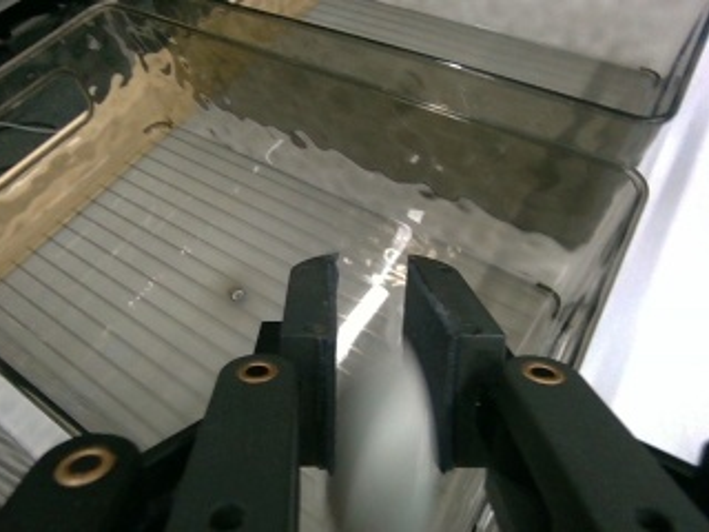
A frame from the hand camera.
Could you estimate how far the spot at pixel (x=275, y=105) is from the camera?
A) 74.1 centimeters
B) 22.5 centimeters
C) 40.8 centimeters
B)
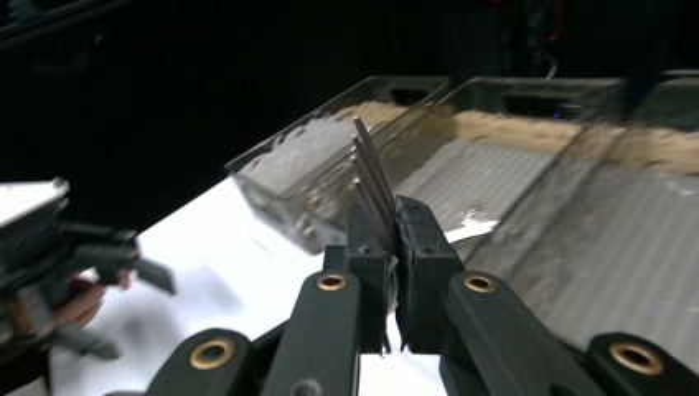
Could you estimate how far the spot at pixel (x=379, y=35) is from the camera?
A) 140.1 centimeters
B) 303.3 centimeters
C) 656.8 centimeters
A)
